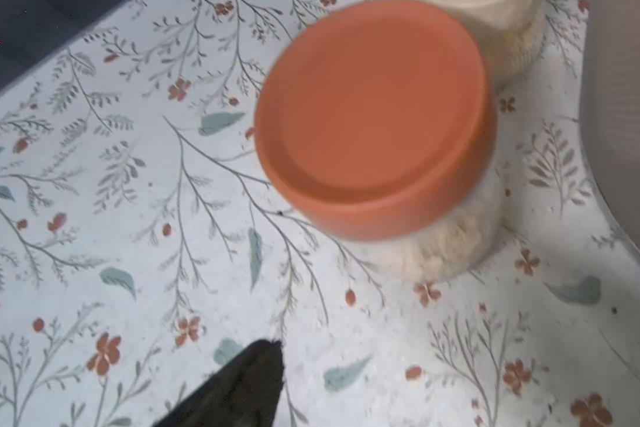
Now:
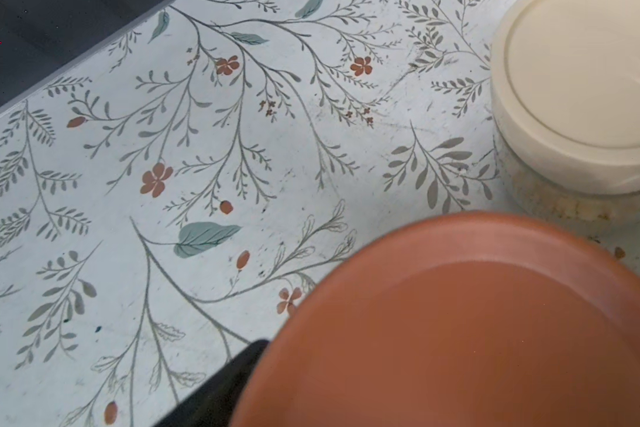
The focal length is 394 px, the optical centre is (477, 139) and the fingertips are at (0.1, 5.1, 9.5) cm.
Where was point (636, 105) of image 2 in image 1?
out of view
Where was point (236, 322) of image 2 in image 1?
[248, 169]
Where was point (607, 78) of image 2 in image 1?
out of view
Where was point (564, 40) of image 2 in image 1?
out of view
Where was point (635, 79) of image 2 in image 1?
out of view
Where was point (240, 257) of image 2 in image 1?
[247, 131]
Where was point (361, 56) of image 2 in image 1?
out of view
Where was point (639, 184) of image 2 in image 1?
[499, 23]
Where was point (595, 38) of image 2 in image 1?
out of view
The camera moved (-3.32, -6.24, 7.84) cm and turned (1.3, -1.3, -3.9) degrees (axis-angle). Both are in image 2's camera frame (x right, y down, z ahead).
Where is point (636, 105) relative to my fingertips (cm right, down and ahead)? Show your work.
Match in image 1: out of view, so can't triangulate
Estimated depth ≈ 12.3 cm
Right of the camera = (x - centre x) × depth / focal length = (636 - 477) × 12.3 / 394 = 5.0 cm
Down from the camera = (y - centre y) × depth / focal length = (105 - 139) × 12.3 / 394 = -1.1 cm
From the fingertips = (right, down, depth) - fingertips = (5.0, -1.1, 12.3) - (0.1, 5.1, 9.5) = (4.9, -6.2, 2.8) cm
Would closing now pinch that exact spot? no
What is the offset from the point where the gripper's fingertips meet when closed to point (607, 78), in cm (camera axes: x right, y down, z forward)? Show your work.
Match in image 1: out of view, so can't triangulate
Estimated depth ≈ 13.0 cm
Right of the camera = (x - centre x) × depth / focal length = (607 - 477) × 13.0 / 394 = 4.3 cm
Down from the camera = (y - centre y) × depth / focal length = (78 - 139) × 13.0 / 394 = -2.0 cm
From the fingertips = (right, down, depth) - fingertips = (4.3, -2.0, 13.0) - (0.1, 5.1, 9.5) = (4.2, -7.1, 3.5) cm
Would closing now pinch that exact spot? no
